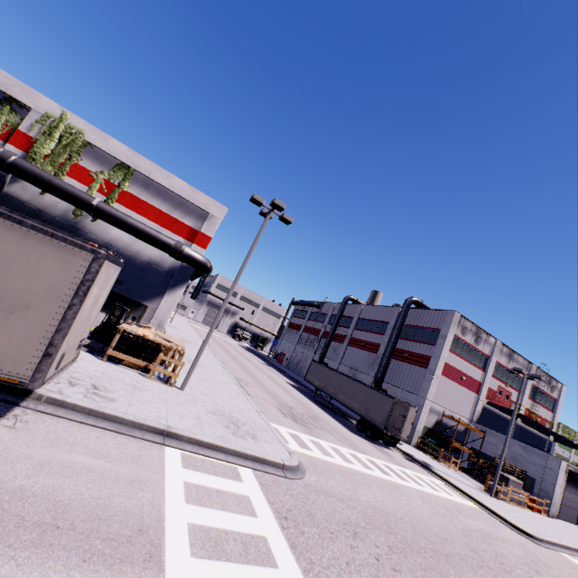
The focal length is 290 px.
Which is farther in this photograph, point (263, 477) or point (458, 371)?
point (458, 371)

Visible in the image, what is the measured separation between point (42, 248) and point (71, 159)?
16.3 meters

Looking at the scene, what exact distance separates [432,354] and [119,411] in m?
31.4

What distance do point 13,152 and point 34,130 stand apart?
2113 millimetres

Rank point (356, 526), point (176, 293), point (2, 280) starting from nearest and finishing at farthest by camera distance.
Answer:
point (2, 280), point (356, 526), point (176, 293)

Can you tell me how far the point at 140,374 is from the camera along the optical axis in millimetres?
12781

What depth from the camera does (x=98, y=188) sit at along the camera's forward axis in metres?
17.9

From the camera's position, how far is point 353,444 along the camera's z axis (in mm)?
19406

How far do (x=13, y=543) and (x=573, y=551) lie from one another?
1105 inches

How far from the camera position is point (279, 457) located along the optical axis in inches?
419

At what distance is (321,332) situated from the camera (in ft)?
174

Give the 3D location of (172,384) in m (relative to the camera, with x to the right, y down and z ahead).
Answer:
(-5.23, 4.29, 13.02)

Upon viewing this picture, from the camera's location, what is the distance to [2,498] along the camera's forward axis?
457cm

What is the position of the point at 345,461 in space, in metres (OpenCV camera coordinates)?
(2.92, 8.89, 14.93)

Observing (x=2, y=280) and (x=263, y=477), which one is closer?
(x=2, y=280)

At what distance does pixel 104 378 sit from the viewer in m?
10.4

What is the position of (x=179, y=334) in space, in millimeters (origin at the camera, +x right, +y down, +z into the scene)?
(-12458, 5178, 32812)

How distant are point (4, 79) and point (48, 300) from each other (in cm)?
1955

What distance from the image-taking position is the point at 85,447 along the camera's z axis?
22.0 ft

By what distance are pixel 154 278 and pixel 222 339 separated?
4336cm

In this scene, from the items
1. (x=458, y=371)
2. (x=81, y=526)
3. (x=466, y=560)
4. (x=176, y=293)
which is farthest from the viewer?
(x=458, y=371)

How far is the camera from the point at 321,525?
8000 millimetres

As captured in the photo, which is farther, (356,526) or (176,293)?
(176,293)
